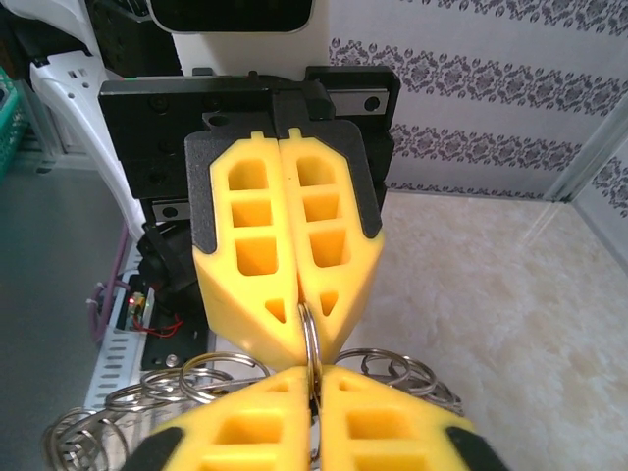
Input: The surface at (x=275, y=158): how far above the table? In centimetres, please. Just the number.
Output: 37.9
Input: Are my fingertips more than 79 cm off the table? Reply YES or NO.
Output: NO
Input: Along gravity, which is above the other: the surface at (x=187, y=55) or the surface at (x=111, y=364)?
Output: surface at (x=187, y=55)
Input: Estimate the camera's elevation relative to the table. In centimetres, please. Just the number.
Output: 44.4
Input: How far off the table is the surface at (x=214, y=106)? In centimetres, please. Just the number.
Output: 37.8
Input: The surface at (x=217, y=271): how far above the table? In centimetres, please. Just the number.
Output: 36.7
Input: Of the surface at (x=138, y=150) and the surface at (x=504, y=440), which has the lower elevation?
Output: surface at (x=504, y=440)
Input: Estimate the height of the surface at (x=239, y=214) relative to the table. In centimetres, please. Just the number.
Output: 37.0
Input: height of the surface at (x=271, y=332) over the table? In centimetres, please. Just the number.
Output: 36.2
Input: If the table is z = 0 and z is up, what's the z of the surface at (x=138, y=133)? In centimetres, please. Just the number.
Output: 36.8
